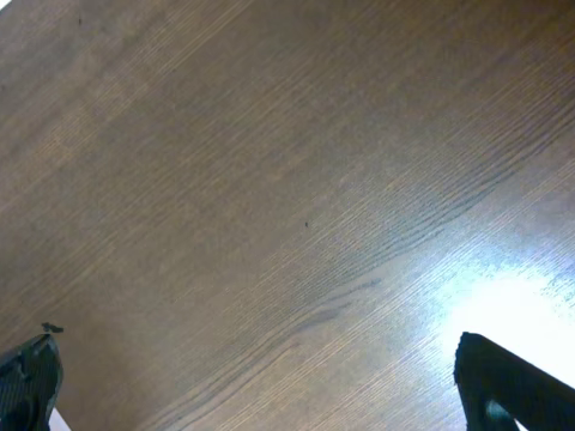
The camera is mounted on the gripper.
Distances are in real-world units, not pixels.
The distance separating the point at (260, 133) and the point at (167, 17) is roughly 14.1 centimetres.
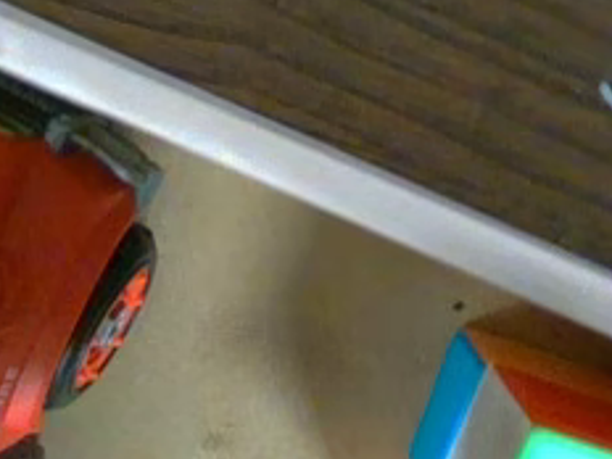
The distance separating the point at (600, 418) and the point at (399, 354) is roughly 4.3 centimetres.
